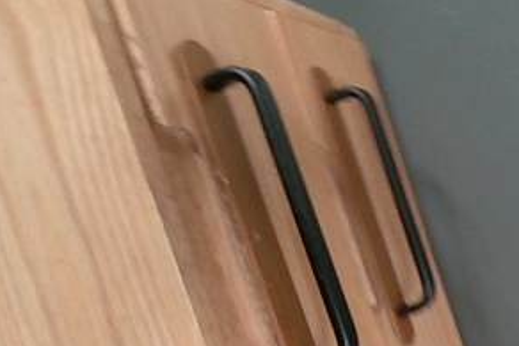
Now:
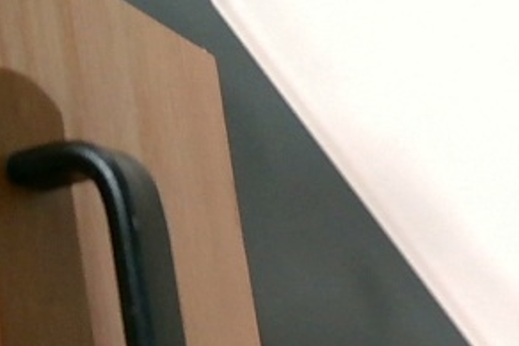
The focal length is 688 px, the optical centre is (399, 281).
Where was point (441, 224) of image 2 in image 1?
out of view
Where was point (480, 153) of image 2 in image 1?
out of view
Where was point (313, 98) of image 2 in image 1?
out of view
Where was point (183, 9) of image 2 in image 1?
out of view
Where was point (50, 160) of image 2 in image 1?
moved
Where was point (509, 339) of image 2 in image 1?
out of view
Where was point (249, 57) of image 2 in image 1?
out of view
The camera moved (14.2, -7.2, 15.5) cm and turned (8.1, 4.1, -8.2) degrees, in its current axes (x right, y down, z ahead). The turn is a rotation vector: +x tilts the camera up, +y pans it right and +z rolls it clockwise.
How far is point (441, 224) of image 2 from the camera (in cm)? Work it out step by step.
In image 1: out of view, so can't triangulate
Depth ≈ 39.6 cm
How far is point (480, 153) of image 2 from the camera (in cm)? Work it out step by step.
In image 1: out of view, so can't triangulate
Depth ≈ 38.9 cm
